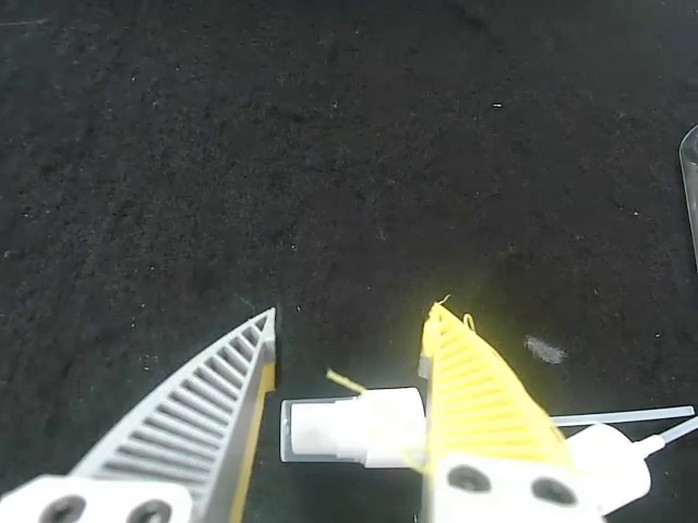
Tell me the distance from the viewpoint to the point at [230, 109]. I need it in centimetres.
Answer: about 20.1 cm
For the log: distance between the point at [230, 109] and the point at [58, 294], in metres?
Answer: about 0.094 m
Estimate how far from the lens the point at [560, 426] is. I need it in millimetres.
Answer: about 165 mm
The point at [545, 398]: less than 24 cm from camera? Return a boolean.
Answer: true
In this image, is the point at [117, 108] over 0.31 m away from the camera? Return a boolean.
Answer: false
